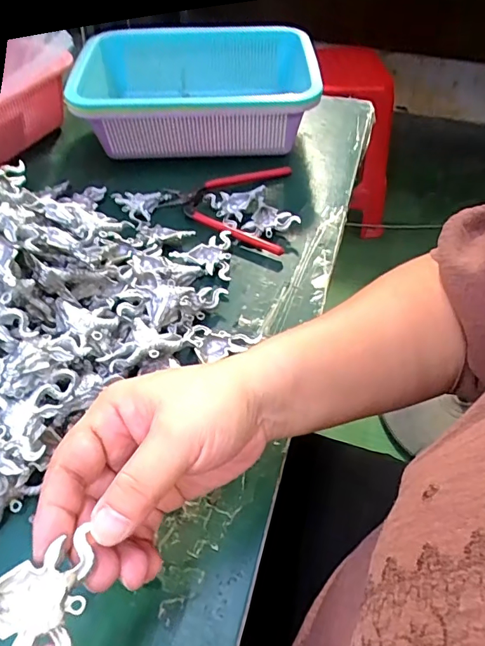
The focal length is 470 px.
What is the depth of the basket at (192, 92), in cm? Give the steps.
Edge pixels: (64, 96), (322, 89)
Physical size ≈ 30.1 cm
Apparent size = √((322 − 64)² + (96 − 89)²) = 258 px
Depth = focal length × physical size ÷ apparent size = 470 × 30.1 ÷ 258 = 54.8 cm
